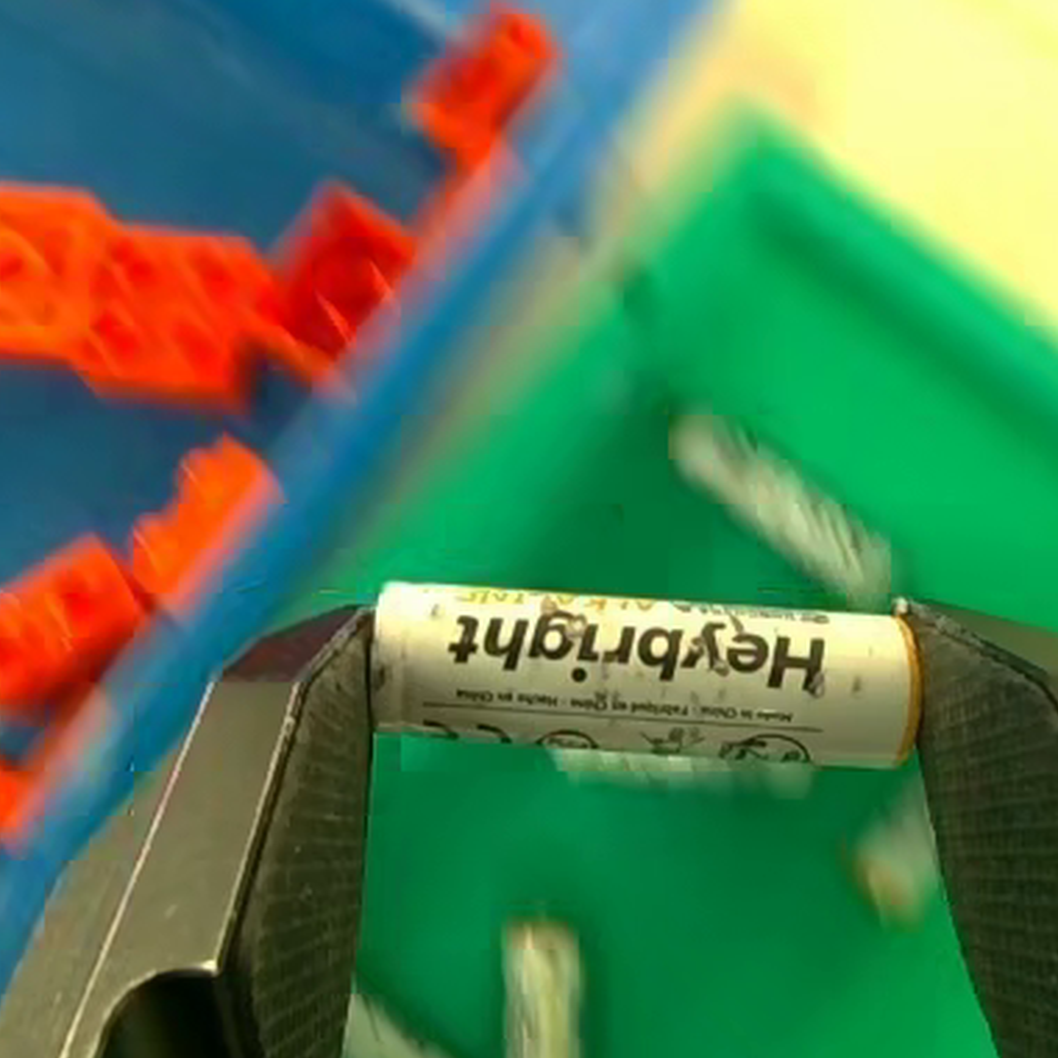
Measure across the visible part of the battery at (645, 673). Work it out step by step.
Actual span ≈ 1.3 cm
Edges: (640, 753), (650, 601)
Span in the image = √((650 - 640)² + (753 - 601)²) = 152 px
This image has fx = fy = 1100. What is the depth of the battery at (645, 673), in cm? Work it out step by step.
Distance from the camera = focal length · actual span / span in the image = 1100 · 1.3 / 152 = 9.4 cm
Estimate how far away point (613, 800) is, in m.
0.195
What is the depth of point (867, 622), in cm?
9.8
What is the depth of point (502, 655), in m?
0.098
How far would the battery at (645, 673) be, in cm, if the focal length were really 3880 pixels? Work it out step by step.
Distance from the camera = focal length · actual span / span in the image = 3880 · 1.3 / 152 = 33.2 cm
